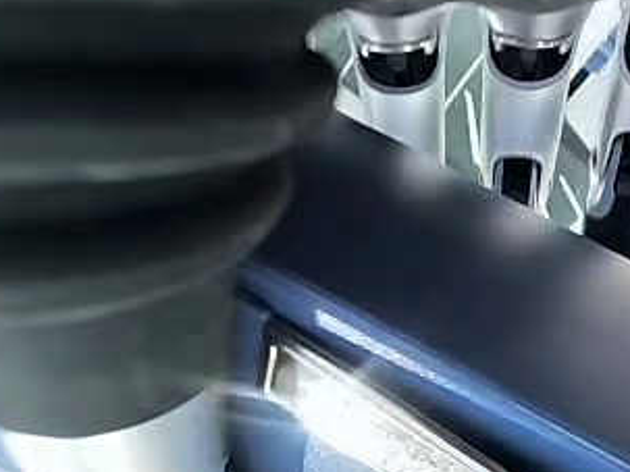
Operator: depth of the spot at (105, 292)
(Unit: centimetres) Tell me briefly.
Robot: Along the camera's viewing axis, the spot at (105, 292) is 6.6 centimetres out.
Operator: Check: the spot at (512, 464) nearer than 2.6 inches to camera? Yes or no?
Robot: No.
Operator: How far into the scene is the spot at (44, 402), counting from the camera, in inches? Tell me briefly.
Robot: Looking through the camera, the spot at (44, 402) is about 3.2 inches away.
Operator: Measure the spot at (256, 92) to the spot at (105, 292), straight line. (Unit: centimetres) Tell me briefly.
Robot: The distance from the spot at (256, 92) to the spot at (105, 292) is 2.4 centimetres.
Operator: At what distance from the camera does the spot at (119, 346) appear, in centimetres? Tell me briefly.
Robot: The spot at (119, 346) is at a depth of 7.5 centimetres.
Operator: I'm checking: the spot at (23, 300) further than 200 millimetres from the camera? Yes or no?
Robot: No.
